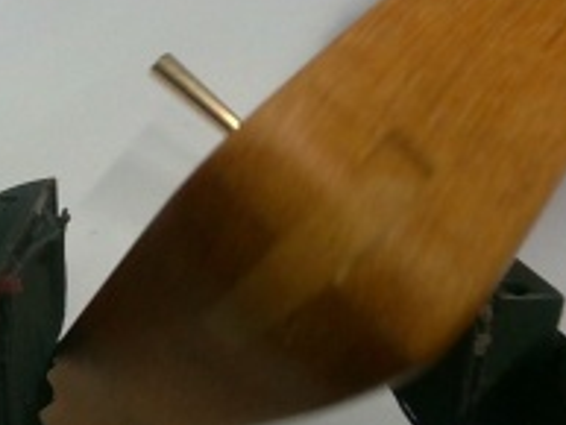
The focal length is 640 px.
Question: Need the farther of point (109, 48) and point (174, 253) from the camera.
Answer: point (109, 48)

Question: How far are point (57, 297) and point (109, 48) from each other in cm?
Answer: 17.5 cm

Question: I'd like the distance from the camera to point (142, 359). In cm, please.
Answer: 9.4 cm

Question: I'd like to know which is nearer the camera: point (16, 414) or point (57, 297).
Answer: point (16, 414)

